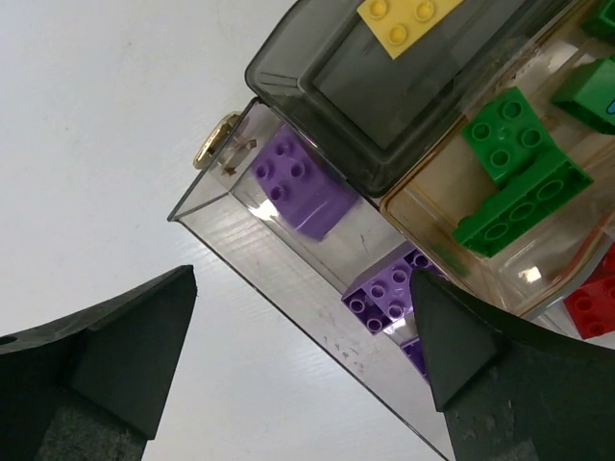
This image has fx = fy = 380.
Which edge of the image, right or left, should be trimmed inward to remove the red lego at (596, 299) while keeping the yellow lego at (408, 19)?
=> right
If the red lego at (596, 299) tows the yellow lego at (408, 19) behind it, which way is the pair heading in the image, right or left?
=> right
If you rotated this photo by 180 degrees, would the yellow lego at (408, 19) be the higher of the two, compared with the red lego at (596, 299)?
=> no
